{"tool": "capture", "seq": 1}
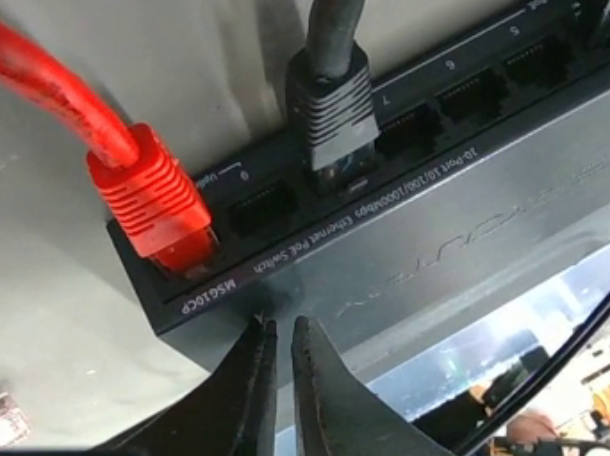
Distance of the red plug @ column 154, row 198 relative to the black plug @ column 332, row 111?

3 centimetres.

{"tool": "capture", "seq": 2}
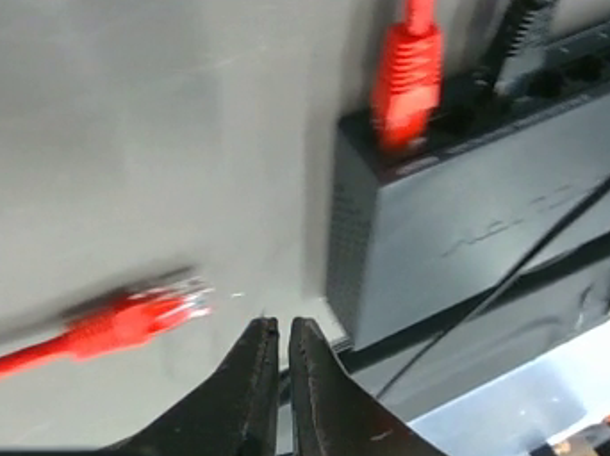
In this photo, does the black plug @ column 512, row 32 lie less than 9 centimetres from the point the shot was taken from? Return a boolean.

False

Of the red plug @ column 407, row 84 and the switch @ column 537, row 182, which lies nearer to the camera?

The red plug.

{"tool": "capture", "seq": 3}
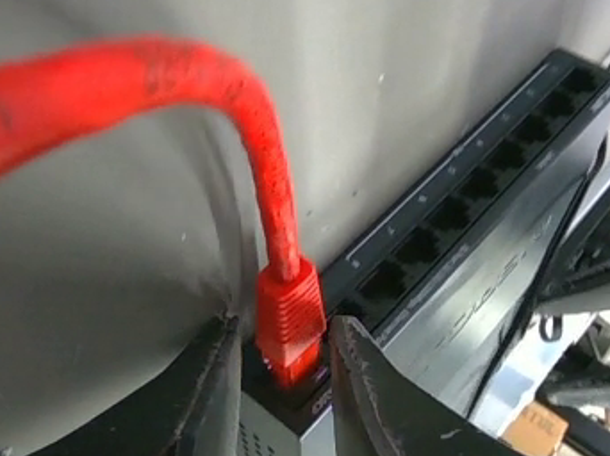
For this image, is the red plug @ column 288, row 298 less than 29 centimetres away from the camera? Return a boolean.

True

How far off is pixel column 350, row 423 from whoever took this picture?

11 centimetres.

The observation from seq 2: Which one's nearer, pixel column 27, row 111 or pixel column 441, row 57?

Pixel column 27, row 111.

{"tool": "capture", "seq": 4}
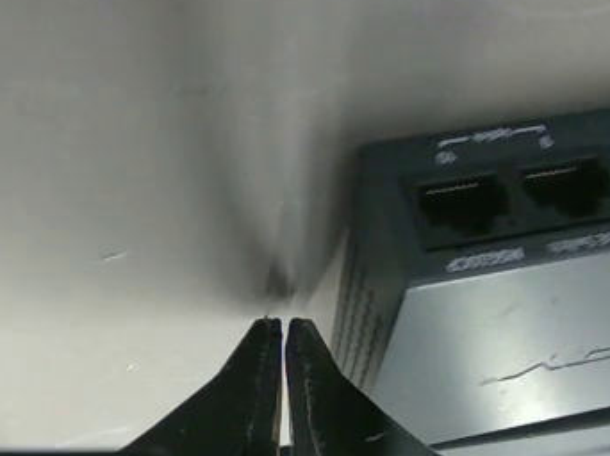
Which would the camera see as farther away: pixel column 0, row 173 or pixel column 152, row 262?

Pixel column 152, row 262.

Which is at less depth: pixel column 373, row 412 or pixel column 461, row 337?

Pixel column 373, row 412.

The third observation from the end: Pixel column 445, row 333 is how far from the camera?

38 centimetres.

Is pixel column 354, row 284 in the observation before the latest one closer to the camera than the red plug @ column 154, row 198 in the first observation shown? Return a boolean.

False

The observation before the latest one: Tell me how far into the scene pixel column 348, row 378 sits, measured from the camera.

11 centimetres.

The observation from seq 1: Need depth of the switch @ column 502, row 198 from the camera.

15 centimetres.

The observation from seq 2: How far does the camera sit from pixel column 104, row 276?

20 centimetres.

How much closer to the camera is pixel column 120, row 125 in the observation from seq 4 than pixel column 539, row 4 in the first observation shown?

4 centimetres.

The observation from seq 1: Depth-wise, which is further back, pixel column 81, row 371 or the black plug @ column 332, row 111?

Pixel column 81, row 371.

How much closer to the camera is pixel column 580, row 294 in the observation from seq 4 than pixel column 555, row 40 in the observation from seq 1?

2 centimetres.

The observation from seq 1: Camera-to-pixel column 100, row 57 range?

9 centimetres.

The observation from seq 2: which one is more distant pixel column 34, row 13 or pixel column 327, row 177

Pixel column 327, row 177.

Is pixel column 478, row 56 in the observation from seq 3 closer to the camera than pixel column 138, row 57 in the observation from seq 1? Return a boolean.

False

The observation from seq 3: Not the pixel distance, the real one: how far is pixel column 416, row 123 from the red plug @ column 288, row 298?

6 centimetres.

